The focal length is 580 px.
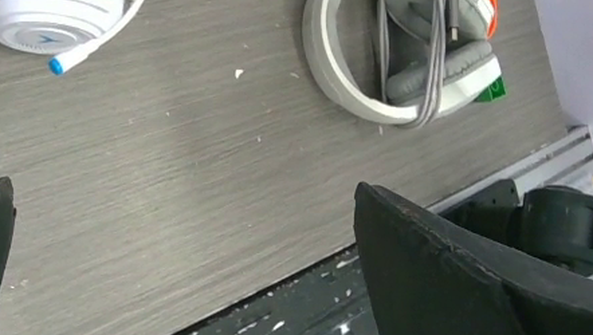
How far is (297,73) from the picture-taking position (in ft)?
1.860

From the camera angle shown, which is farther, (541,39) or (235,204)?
(541,39)

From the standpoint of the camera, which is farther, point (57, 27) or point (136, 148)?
point (136, 148)

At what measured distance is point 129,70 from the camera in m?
0.453

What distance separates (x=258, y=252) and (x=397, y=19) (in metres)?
0.294

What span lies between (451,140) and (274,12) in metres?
0.279

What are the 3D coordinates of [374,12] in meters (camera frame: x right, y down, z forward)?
(0.082, -0.166, 0.634)

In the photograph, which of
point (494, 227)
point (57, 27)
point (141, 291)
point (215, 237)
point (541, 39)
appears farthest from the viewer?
point (541, 39)

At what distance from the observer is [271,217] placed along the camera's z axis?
0.540m

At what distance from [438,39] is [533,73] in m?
0.324

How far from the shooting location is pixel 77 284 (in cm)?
42.1

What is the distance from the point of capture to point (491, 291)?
0.289 feet

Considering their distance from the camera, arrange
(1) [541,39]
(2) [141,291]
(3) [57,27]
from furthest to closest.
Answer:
1. (1) [541,39]
2. (2) [141,291]
3. (3) [57,27]

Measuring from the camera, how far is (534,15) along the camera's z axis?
0.847 metres

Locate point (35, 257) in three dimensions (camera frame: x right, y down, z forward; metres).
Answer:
(-0.189, 0.067, 0.401)

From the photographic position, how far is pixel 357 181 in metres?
0.611

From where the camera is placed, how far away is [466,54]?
58.0cm

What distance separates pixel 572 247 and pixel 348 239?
198mm

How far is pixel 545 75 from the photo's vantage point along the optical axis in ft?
2.791

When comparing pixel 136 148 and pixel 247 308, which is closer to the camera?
pixel 136 148

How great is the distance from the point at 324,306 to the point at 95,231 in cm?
24.0

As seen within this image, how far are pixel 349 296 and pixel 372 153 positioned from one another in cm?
14.7

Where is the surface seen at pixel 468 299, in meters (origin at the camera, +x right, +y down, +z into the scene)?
(0.025, 0.020, 0.095)
